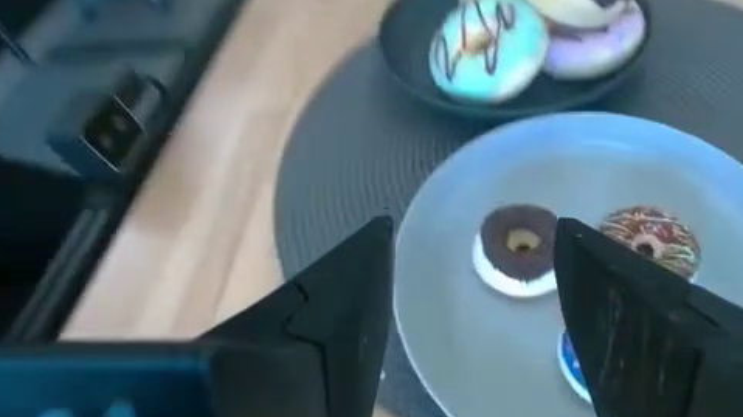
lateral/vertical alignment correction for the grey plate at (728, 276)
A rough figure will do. right 129 mm, down 77 mm
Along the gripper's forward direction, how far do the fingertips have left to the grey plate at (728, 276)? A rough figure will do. approx. 109 mm
